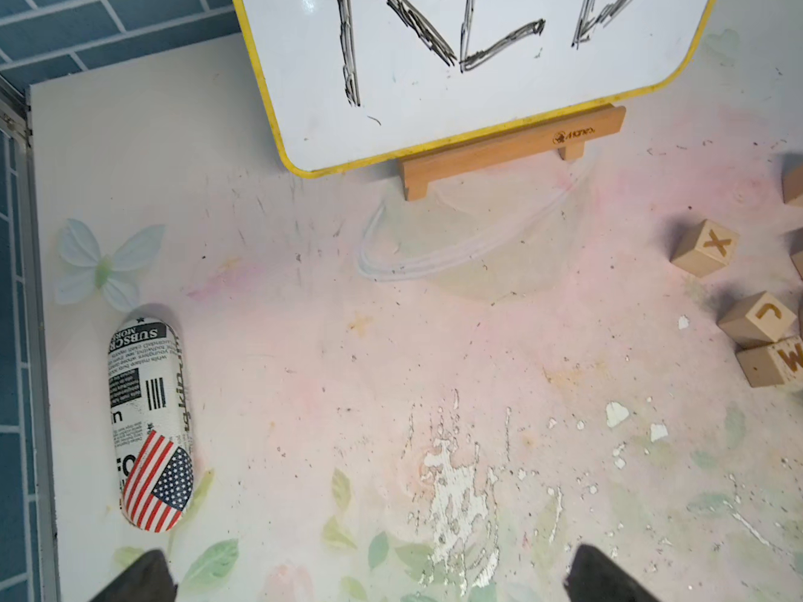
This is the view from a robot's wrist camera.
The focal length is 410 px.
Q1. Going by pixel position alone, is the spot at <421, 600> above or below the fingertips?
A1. below

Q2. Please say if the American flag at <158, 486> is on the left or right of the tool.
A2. left

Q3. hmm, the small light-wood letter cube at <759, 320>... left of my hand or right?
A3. right

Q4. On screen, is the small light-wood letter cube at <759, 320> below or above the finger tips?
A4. above

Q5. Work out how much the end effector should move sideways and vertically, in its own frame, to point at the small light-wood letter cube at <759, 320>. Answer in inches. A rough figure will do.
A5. 12 inches right, 2 inches down

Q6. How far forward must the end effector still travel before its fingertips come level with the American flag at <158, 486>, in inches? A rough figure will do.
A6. ~6 inches

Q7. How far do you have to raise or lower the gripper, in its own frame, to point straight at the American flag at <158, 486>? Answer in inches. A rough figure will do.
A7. 6 inches down

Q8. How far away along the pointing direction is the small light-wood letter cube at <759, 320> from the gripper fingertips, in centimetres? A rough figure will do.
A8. ~23 centimetres

